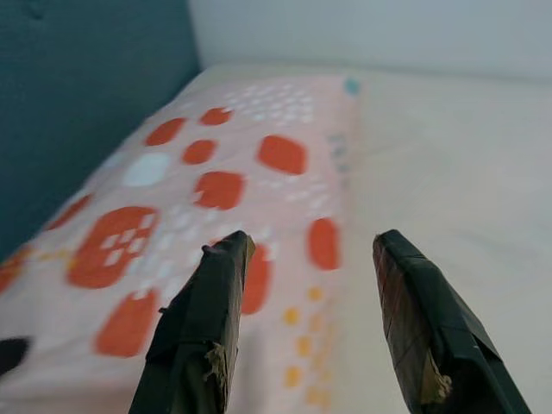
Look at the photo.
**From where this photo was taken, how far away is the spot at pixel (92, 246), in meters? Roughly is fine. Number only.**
0.31

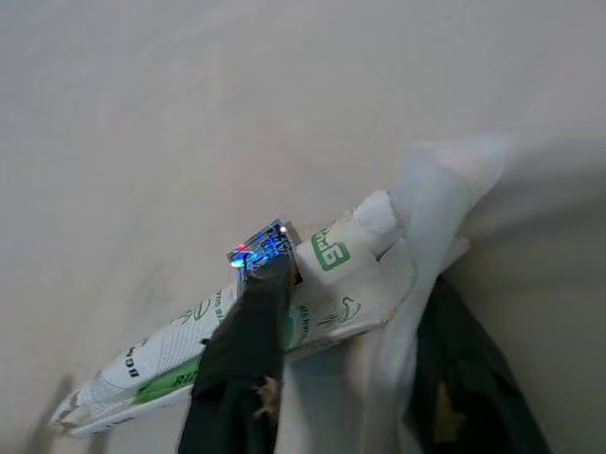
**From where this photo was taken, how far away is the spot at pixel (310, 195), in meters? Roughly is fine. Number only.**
0.12

